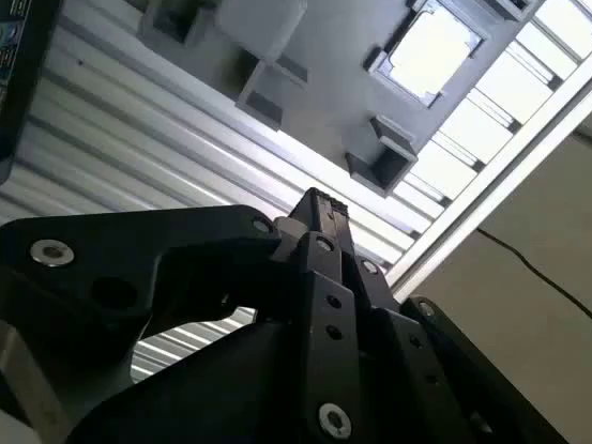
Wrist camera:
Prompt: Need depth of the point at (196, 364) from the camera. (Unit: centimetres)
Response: 7.1 centimetres.

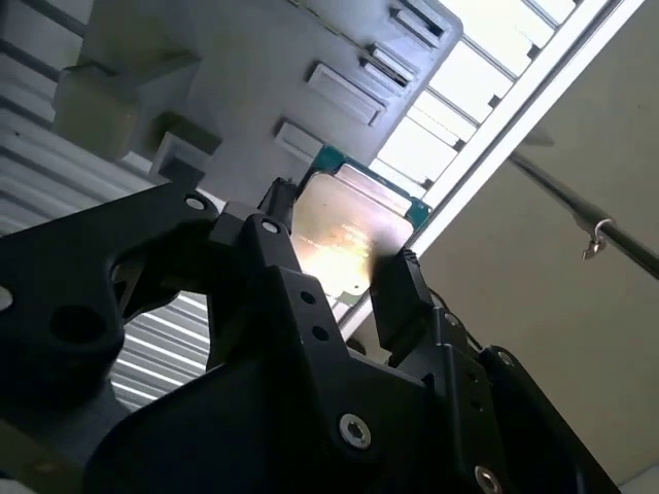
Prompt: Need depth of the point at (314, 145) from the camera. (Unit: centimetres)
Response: 30.8 centimetres.

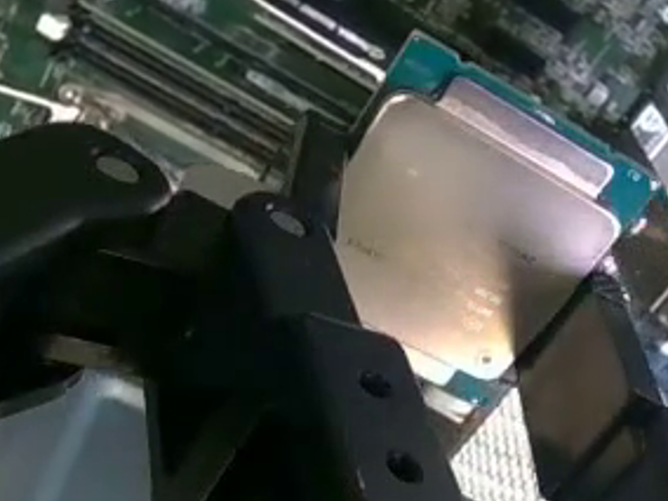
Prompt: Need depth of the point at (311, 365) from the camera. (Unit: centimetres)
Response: 8.5 centimetres.

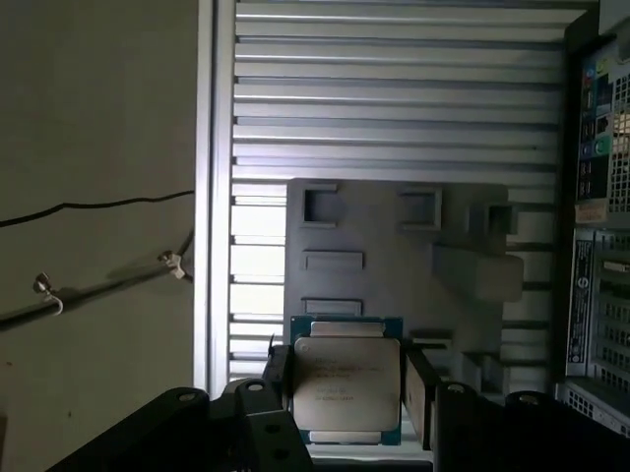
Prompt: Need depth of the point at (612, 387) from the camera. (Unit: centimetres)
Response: 34.0 centimetres.

